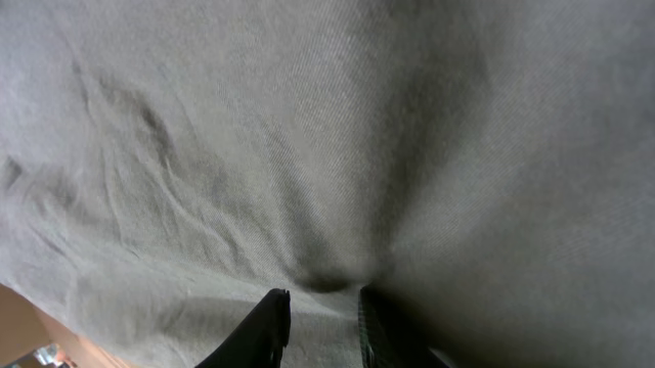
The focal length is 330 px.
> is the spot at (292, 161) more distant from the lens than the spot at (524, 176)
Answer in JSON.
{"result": true}
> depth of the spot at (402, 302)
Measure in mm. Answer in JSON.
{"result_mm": 91}
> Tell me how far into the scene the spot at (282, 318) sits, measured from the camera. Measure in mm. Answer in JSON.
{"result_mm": 96}
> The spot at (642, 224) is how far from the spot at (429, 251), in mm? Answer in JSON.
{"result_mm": 38}
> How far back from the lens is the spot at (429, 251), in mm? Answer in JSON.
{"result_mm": 80}
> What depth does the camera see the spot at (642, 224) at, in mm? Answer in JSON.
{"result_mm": 54}
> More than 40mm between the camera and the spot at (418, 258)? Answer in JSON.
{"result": true}
